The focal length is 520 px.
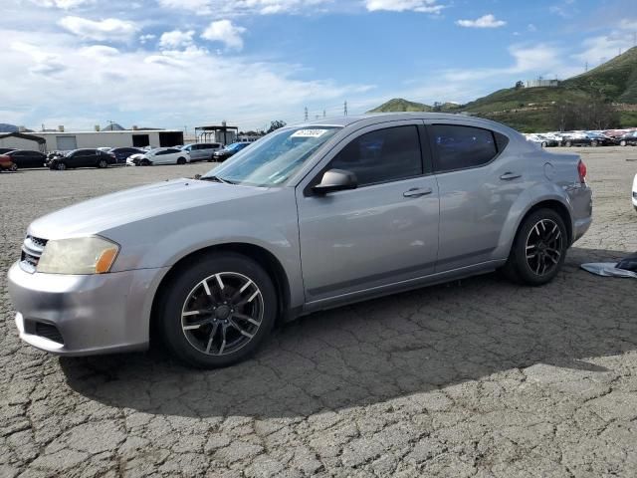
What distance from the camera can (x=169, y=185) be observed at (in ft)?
13.7

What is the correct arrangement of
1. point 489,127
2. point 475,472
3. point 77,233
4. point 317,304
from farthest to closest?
point 489,127
point 317,304
point 77,233
point 475,472

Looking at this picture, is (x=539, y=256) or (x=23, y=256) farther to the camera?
(x=539, y=256)

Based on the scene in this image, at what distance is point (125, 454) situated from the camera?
256 cm

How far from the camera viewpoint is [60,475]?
7.91ft

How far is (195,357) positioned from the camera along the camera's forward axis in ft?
10.9

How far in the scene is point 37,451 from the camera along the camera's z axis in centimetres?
260

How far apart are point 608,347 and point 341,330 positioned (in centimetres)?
189

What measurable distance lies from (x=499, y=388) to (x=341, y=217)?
1.52 m

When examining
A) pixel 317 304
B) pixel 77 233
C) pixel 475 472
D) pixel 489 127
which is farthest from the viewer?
pixel 489 127

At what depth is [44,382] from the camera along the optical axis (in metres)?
3.34

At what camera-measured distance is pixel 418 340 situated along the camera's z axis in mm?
3855

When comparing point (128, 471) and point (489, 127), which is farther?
point (489, 127)

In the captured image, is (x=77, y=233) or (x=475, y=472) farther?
(x=77, y=233)

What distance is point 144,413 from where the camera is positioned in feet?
9.65

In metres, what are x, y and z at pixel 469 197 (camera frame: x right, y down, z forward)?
(1.26, -0.34, 4.36)

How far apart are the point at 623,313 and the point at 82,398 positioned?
409 cm

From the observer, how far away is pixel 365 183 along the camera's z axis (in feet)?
12.9

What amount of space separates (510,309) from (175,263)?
2.82 m

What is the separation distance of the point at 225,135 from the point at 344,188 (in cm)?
6017

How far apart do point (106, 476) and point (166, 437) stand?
1.17 ft

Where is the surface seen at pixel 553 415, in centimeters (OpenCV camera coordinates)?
(126, 94, 279)

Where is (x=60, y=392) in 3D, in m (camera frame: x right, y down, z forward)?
(-1.58, 0.94, 3.20)
